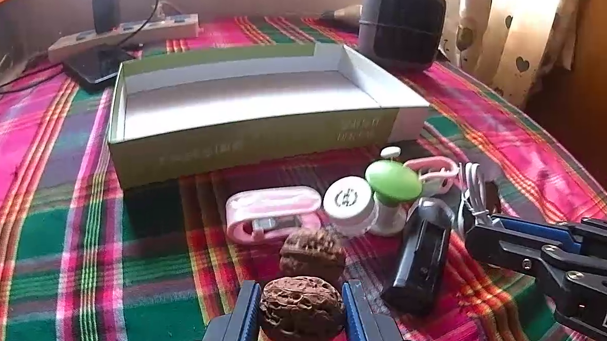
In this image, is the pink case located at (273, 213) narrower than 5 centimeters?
yes
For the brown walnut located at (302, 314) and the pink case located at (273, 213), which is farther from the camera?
Probably the pink case.
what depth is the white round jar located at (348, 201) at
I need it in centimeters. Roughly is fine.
Roughly 17 centimeters from the viewpoint.
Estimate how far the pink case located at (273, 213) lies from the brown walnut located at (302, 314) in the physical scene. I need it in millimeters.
Roughly 63 millimeters.
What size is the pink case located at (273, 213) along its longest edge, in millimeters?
Approximately 46 millimeters.
